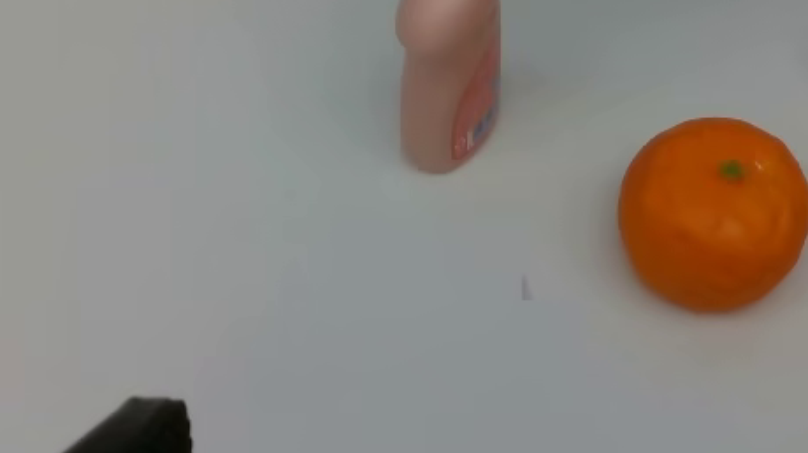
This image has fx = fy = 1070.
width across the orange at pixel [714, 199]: 72 millimetres
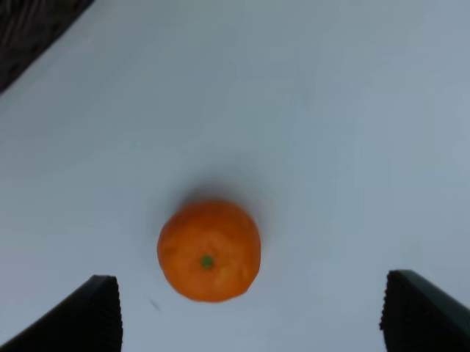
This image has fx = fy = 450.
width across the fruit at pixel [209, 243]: 68 millimetres
